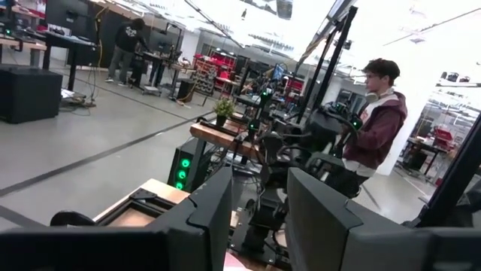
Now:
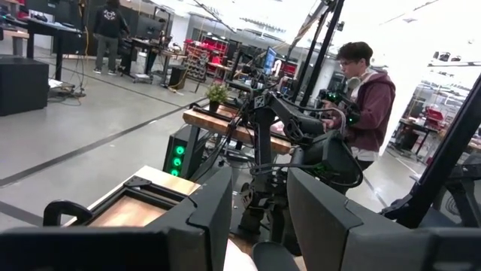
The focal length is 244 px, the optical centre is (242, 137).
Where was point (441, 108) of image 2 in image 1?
[450, 128]
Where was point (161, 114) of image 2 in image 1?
[168, 126]
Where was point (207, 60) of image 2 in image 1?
[215, 75]
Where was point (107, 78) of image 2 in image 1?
[117, 90]
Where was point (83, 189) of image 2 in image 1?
[89, 199]
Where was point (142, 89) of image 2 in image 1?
[150, 101]
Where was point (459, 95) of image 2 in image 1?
[468, 115]
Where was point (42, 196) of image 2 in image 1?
[48, 205]
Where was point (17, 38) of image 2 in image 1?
[35, 50]
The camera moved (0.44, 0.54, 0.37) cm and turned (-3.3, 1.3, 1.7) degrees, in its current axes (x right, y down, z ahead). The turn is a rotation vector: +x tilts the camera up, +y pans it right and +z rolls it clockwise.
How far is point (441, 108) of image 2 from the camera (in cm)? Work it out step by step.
Match in image 1: (450, 128)
Lens distortion: small
With the camera's turn undone = (450, 128) rotated by (3.3, -1.3, -1.7) degrees = (441, 108)
Parallax in x = 441 - 441 = 0 px, too small to triangulate
Depth ≈ 496.6 cm
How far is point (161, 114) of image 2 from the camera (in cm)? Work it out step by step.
Match in image 1: (168, 126)
Lens distortion: small
With the camera's turn undone = (168, 126) rotated by (3.3, -1.3, -1.7) degrees = (161, 114)
Parallax in x = 161 - 161 = 0 px, too small to triangulate
Depth ≈ 415.7 cm
